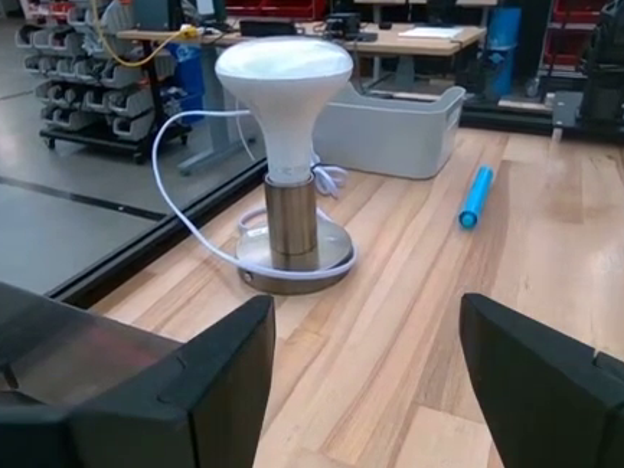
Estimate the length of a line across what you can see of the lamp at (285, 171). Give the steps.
True span ≈ 18.5 cm
Endpoints: (284, 38), (286, 292)
Span in pixels = √((286 − 284)² + (292 − 38)²) = 254 px
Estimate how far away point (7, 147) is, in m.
3.374
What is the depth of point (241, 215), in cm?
48.5
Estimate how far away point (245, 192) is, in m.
0.531
